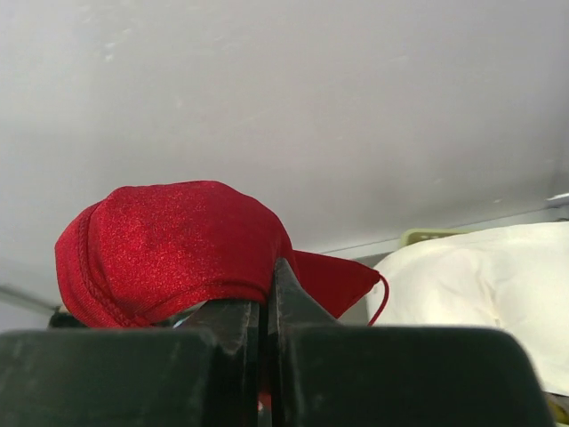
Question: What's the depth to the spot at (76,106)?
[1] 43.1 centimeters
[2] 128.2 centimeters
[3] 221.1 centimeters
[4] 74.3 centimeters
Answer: 1

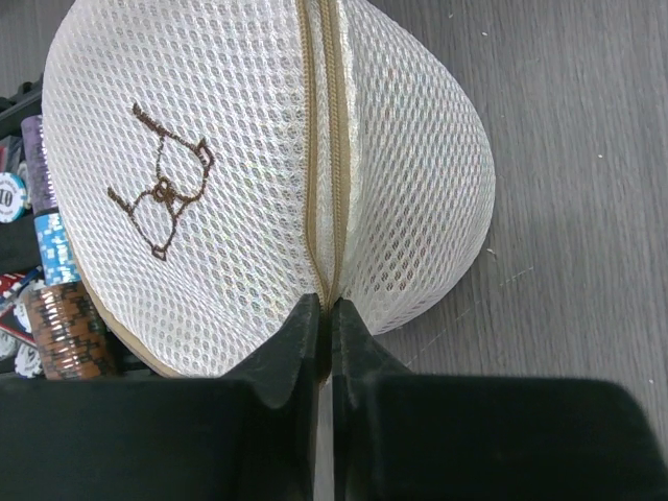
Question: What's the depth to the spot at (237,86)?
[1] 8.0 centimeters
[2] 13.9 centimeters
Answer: 2

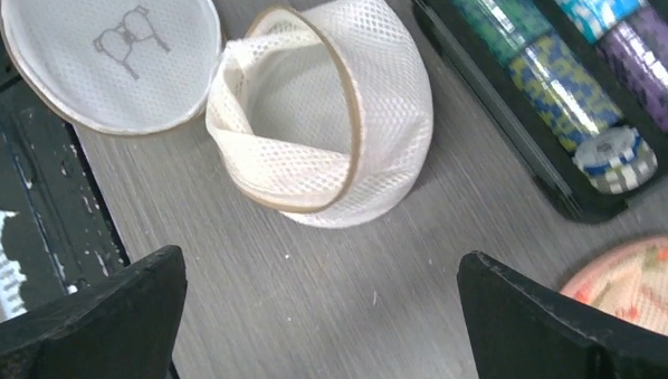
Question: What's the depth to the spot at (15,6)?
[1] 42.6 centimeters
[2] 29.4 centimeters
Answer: 2

